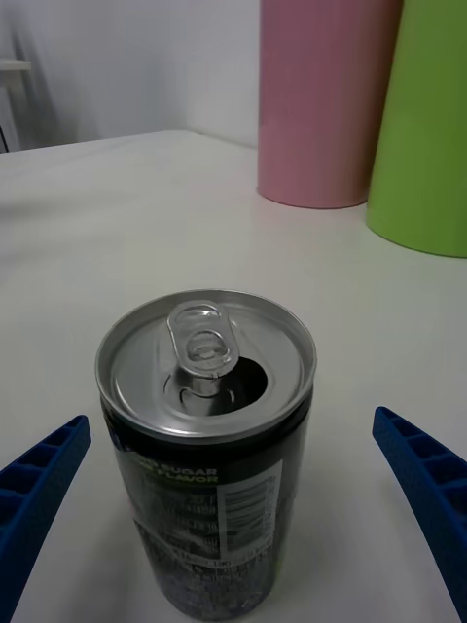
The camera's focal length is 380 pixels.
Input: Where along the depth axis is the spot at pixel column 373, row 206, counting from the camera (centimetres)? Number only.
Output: 39.6
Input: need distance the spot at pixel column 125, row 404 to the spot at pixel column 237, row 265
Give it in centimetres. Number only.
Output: 27.1
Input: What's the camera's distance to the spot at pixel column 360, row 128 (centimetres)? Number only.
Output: 40.4
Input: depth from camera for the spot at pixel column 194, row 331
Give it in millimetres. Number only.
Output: 96
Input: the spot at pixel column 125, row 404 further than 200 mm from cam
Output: Nope
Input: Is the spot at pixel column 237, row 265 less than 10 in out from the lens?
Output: Nope
